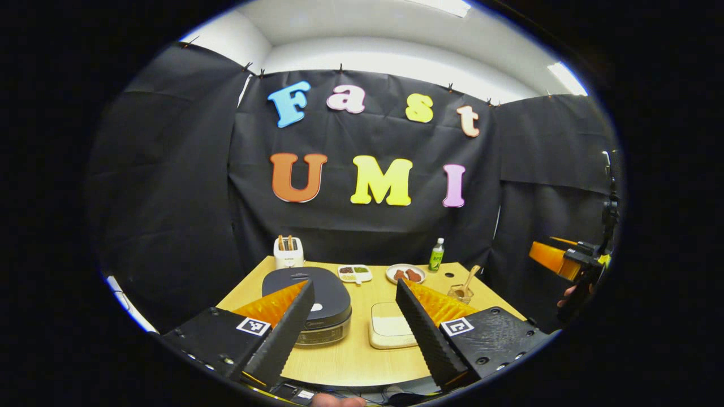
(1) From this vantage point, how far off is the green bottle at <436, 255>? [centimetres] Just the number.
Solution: 77.3
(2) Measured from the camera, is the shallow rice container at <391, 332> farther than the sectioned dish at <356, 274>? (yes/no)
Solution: No.
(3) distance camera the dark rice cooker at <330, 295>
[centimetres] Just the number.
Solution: 35.4
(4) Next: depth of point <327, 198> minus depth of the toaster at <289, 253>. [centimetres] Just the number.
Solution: 33.0
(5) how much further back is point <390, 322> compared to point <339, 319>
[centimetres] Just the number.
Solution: 12.6
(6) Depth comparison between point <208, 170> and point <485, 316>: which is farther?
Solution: point <208, 170>
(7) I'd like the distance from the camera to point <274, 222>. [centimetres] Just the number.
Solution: 92.2
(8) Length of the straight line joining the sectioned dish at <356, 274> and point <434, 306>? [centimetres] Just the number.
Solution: 71.5
